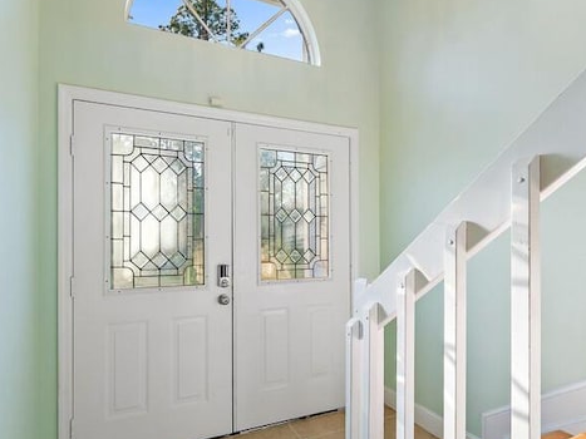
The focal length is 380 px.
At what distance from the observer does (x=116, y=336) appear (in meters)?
2.12

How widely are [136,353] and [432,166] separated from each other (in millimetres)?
2212

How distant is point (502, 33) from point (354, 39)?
1.12m

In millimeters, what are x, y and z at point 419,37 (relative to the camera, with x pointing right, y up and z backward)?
(873, 1260, -2737)

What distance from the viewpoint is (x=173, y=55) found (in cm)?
236

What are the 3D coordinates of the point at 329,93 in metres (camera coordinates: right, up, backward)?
(0.27, 0.93, -2.88)

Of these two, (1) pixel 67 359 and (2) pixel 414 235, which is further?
(2) pixel 414 235

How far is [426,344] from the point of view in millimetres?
2601

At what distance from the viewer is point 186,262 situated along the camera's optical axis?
2.33 m

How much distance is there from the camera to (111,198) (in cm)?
214

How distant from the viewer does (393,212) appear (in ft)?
9.53

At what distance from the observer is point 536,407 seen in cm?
81

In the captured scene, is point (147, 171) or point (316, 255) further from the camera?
point (316, 255)

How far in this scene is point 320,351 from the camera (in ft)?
8.95

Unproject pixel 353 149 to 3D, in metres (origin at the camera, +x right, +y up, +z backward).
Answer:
(0.45, 0.52, -2.94)

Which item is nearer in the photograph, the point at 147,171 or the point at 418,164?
the point at 147,171

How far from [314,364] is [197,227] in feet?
4.23

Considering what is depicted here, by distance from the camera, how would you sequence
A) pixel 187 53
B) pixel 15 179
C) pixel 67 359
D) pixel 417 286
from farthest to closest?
1. pixel 187 53
2. pixel 67 359
3. pixel 15 179
4. pixel 417 286

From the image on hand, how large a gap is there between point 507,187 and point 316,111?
2.09 metres

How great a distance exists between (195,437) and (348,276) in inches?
58.7

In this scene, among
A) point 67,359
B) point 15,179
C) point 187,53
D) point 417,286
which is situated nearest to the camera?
point 417,286

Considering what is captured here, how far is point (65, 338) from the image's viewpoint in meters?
1.99

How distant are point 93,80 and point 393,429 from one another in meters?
2.87
